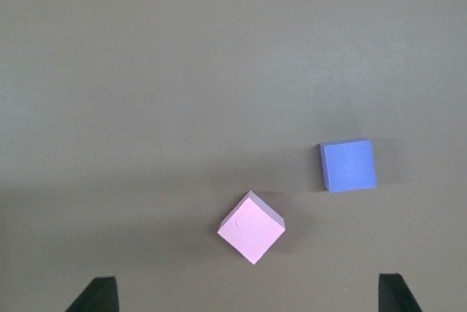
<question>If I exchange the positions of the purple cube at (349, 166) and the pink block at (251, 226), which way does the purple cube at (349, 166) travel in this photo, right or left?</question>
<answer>left</answer>
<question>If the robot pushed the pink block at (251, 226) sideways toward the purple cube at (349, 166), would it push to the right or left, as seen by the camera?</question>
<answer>right</answer>
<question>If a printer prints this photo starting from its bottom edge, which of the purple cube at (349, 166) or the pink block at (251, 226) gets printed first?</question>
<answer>the pink block</answer>
